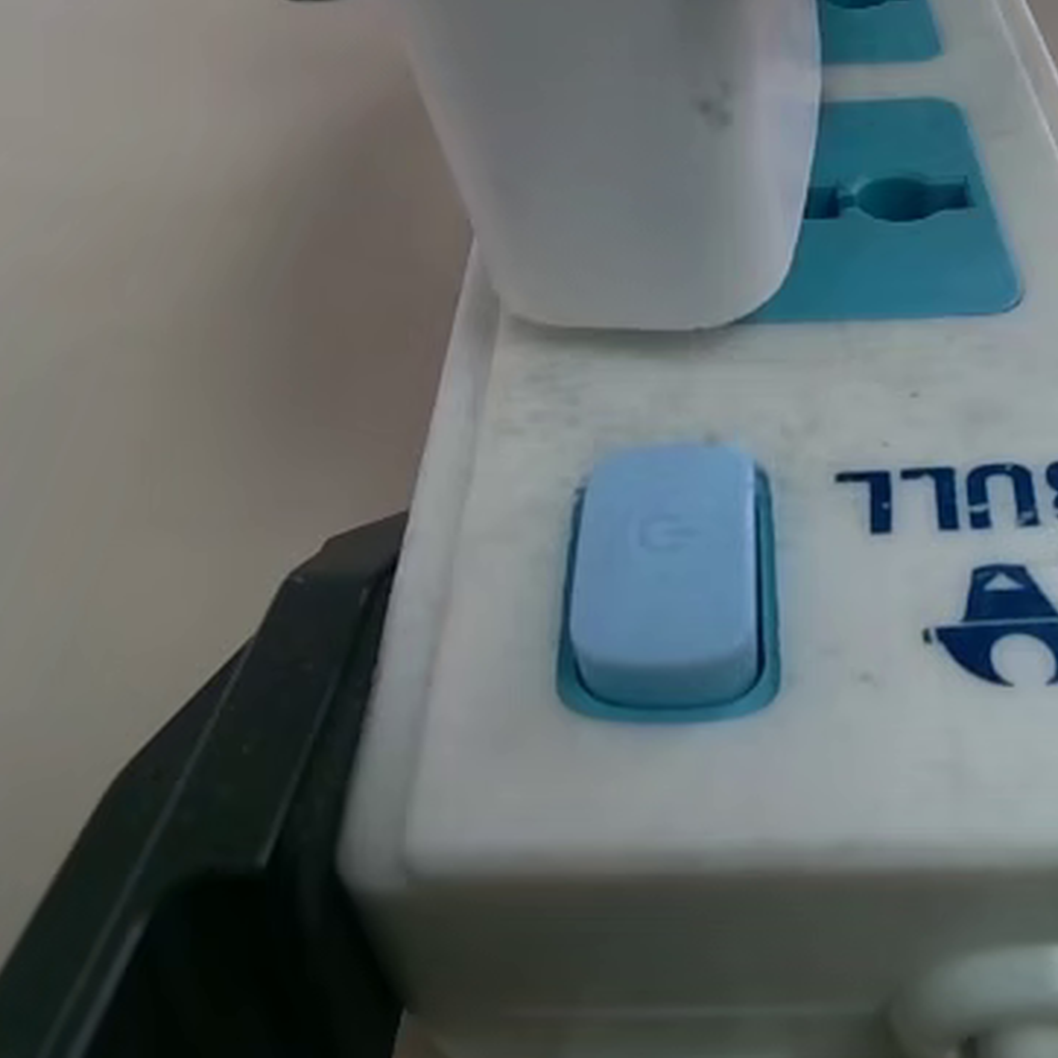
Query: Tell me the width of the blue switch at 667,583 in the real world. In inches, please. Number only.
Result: 0.5
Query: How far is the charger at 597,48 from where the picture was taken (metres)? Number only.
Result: 0.067
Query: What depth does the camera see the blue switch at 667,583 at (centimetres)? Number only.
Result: 6.9
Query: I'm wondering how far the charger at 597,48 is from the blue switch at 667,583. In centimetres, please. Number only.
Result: 3.2
